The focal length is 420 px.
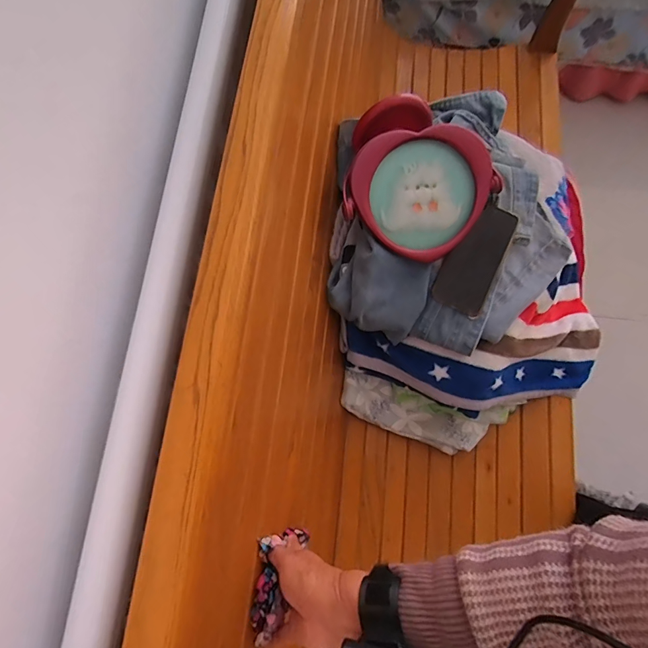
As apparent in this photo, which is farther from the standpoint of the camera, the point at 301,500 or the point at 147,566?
the point at 301,500

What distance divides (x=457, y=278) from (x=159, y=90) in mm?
465

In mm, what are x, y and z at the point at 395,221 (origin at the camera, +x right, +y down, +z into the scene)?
(101, -145, 592)

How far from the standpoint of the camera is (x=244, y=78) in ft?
1.448

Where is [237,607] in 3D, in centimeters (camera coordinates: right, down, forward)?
(-8.5, 27.8, 40.9)

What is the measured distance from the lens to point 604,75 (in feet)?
4.490

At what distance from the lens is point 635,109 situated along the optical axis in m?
1.515

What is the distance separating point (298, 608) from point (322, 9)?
0.705 meters

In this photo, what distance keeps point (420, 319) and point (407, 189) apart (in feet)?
0.612

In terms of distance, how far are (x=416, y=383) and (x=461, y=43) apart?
1.075 metres

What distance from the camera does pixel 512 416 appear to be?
802 millimetres

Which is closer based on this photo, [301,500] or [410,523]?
[301,500]

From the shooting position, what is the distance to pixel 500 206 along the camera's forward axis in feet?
2.035

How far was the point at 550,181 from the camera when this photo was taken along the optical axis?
71.8 centimetres

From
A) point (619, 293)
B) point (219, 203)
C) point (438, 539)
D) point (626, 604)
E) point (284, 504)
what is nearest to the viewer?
point (626, 604)

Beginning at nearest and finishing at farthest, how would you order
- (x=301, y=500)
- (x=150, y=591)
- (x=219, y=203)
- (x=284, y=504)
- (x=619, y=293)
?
(x=150, y=591) → (x=219, y=203) → (x=284, y=504) → (x=301, y=500) → (x=619, y=293)

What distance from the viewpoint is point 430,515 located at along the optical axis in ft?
2.644

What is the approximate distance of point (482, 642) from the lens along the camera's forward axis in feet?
1.043

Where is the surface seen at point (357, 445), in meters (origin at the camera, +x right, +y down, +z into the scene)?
(0.063, 0.230, 0.794)

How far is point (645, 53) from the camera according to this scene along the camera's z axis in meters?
1.277

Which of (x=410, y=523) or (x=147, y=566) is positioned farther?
(x=410, y=523)

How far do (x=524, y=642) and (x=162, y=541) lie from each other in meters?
0.285

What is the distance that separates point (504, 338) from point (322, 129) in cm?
41.3
